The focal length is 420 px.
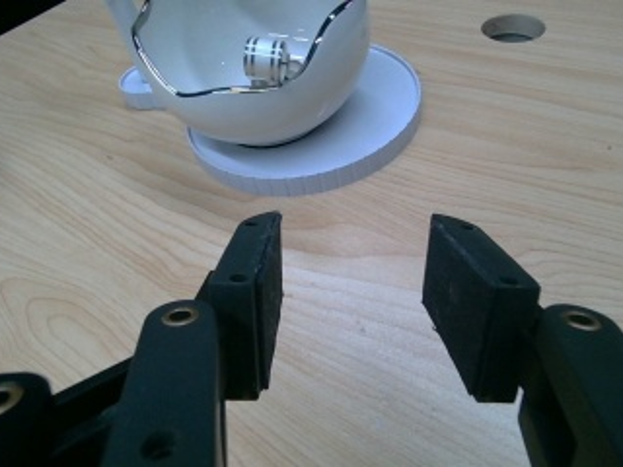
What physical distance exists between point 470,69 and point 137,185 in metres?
0.259

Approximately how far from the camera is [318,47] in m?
0.208

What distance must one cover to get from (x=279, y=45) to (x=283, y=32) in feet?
0.354

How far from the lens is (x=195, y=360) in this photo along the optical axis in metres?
0.061

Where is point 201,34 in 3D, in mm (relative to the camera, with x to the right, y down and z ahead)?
(-76, -139, 294)

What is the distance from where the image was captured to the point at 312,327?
0.203 m

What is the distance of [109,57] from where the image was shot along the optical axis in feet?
1.412

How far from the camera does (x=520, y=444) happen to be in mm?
158

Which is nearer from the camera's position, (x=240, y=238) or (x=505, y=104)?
(x=240, y=238)

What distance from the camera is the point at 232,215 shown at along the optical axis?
0.851ft

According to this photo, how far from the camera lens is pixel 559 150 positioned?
0.818 ft

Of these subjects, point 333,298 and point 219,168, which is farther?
point 219,168

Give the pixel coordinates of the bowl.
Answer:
[250, 88]

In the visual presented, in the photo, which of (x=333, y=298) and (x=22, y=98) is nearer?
(x=333, y=298)

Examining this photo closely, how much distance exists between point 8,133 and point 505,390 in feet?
1.407

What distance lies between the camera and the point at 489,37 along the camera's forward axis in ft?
1.124

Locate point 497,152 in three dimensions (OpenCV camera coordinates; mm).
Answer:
(114, -50, 257)

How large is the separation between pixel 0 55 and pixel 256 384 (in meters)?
0.573
